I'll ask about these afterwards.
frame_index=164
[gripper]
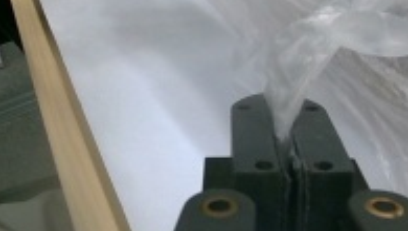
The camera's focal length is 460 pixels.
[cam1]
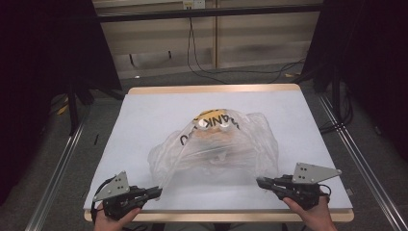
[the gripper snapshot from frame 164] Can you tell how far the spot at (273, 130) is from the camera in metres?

approximately 0.094 m

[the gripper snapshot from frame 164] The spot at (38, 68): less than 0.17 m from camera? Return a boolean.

false

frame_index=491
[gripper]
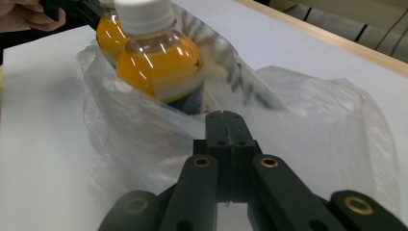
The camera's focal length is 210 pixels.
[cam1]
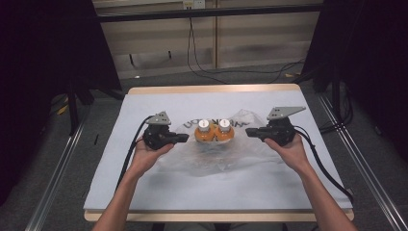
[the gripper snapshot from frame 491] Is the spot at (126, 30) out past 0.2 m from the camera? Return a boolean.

false

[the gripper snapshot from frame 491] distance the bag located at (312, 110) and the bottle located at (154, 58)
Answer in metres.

approximately 0.206 m

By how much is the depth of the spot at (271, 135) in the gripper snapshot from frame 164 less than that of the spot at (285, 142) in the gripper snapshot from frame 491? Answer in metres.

0.132 m

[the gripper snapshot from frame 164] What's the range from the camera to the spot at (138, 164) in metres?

approximately 0.264 m

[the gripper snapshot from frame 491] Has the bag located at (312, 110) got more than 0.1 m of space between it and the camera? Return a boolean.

true

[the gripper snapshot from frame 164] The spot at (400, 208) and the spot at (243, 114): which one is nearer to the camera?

the spot at (400, 208)

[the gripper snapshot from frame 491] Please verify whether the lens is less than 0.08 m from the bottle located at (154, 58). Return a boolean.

false

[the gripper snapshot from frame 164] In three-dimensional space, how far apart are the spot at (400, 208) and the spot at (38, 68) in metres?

approximately 0.356 m

